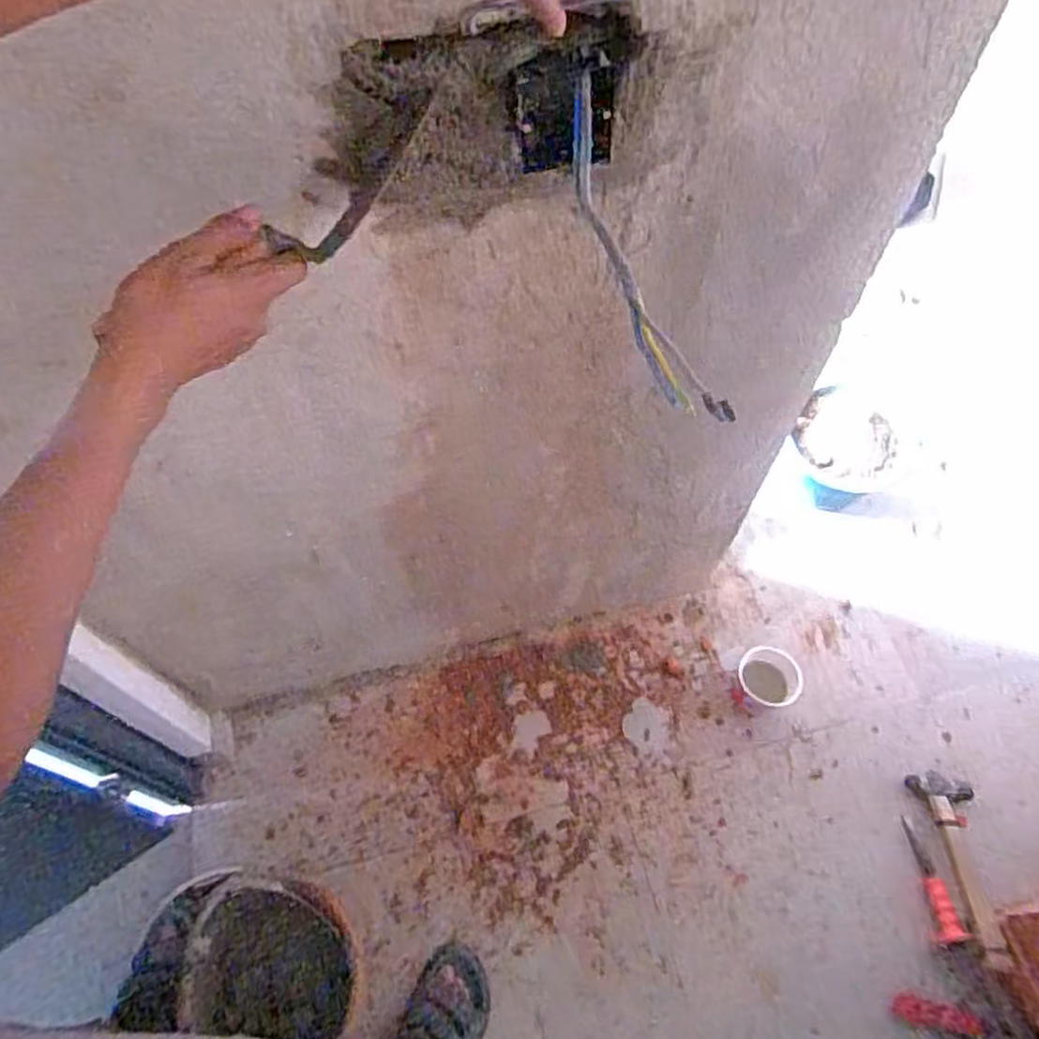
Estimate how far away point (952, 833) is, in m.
1.16
